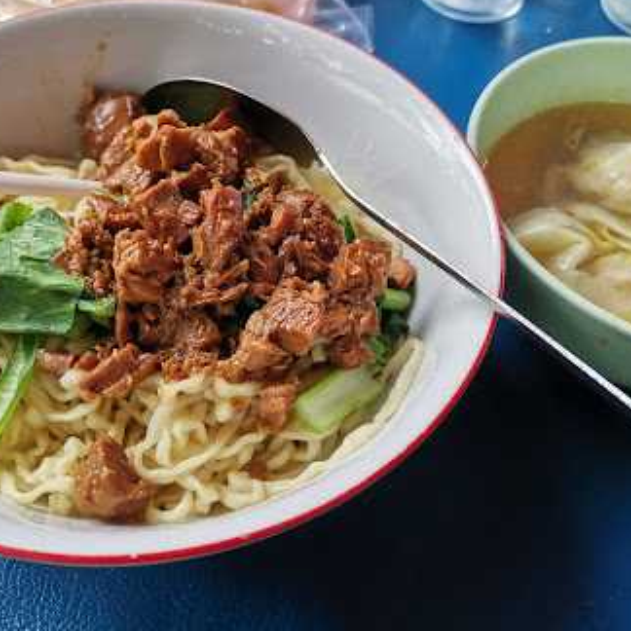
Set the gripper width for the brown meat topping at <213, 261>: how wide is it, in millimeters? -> 86 millimeters
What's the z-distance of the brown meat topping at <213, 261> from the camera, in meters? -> 0.306 meters
